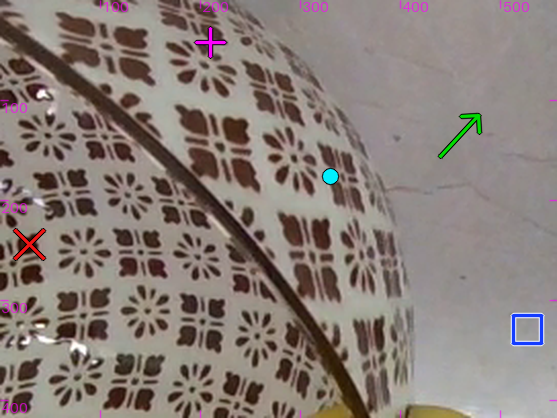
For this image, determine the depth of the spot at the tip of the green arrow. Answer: 9.8 inches
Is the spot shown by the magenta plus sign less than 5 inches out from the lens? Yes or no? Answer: Yes
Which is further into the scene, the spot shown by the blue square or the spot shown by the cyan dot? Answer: The spot shown by the blue square
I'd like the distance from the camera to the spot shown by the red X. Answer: 6.3 inches
